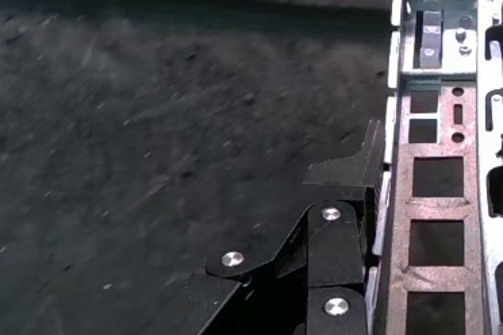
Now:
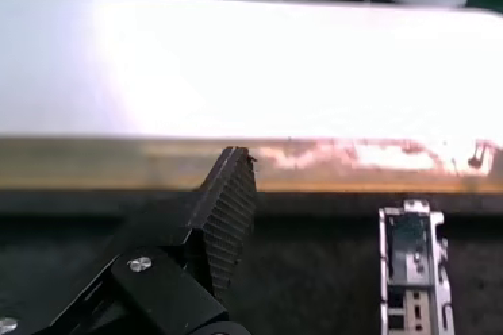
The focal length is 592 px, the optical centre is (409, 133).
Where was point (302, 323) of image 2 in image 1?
[236, 146]
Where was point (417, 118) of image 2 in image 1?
out of view
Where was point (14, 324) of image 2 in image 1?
on the gripper
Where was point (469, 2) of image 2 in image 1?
out of view
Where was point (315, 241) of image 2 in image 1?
[266, 34]
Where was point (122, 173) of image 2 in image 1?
out of view
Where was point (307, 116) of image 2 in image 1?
out of view
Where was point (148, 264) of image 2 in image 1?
on the gripper
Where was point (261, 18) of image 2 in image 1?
out of view
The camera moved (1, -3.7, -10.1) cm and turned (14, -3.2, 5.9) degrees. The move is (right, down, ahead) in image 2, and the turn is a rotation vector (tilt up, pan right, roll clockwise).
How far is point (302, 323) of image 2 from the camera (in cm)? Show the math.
In image 1: (236, 146)
Lens distortion: small
With the camera's turn undone = (236, 146) rotated by (-14, 3.2, -5.9) degrees = (275, 310)
Shift in x = 275 − 302 = -27 px
Pixels from centre = 275 − 409 = -134 px
Depth = (focal length × move right − pixels from centre × move ahead) / shift = (592 × 1 − (-134) × (-10.1)) / (-27) = (592 − 1353.4) / (-27) = -761.4 / (-27) = 28.2 cm
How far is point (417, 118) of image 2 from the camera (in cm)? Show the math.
In image 1: out of view, so can't triangulate
Depth by eye ≈ 46.6 cm
